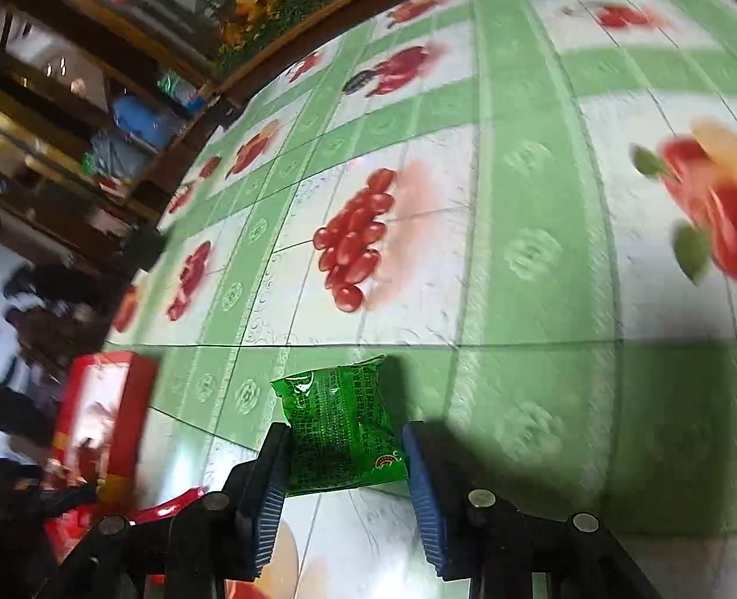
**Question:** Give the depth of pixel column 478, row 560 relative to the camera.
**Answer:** In this image, the depth of pixel column 478, row 560 is roughly 2.2 inches.

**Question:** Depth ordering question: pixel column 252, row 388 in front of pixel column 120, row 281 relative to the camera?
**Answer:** Yes.

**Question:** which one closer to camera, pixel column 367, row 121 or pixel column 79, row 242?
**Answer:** From the camera's viewpoint, the closer of pixel column 367, row 121 and pixel column 79, row 242 is pixel column 367, row 121.

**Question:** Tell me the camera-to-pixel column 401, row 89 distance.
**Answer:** Pixel column 401, row 89 sits 9.9 inches from the camera.

